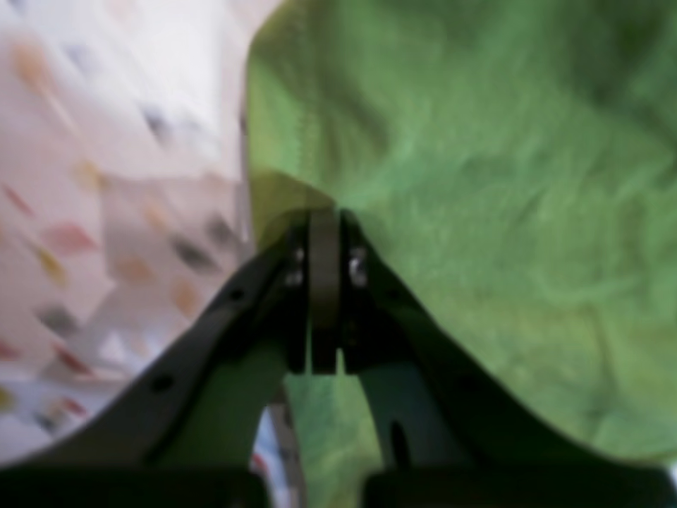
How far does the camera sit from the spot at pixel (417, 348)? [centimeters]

7.2cm or so.

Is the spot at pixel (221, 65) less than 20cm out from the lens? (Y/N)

Y

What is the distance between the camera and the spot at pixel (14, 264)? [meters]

The depth is 0.111m.

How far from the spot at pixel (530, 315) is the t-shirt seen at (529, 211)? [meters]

Estimated: 0.032m.

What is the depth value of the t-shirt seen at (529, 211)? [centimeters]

About 10.9cm.

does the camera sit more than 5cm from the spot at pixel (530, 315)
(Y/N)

Y

